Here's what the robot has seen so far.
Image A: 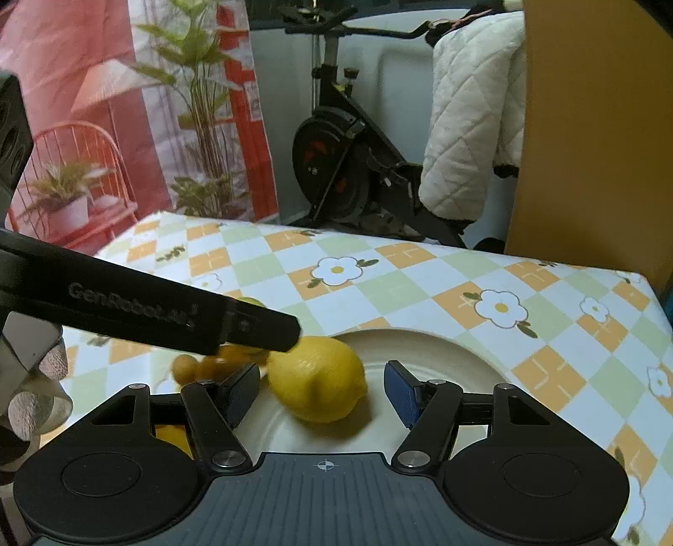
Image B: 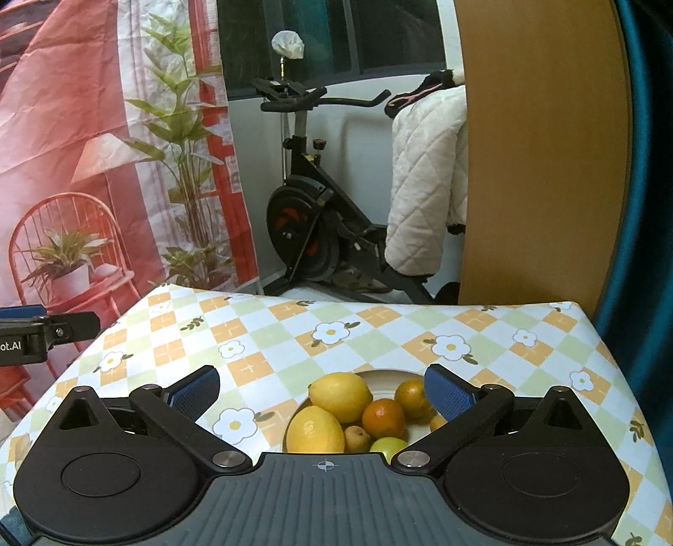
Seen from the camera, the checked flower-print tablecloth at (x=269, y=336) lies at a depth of 18.9 in.
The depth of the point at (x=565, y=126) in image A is 11.4 in.
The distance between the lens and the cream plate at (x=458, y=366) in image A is 8.0 in.
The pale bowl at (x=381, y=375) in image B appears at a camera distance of 13.8 in.
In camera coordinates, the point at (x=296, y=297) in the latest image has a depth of 59.2 in.
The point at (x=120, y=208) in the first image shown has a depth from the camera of 31.0 in.
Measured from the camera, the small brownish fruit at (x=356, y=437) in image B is 10.9 in away.
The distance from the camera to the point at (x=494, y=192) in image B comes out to 19.2 in.
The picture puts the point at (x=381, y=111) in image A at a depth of 45.8 in.
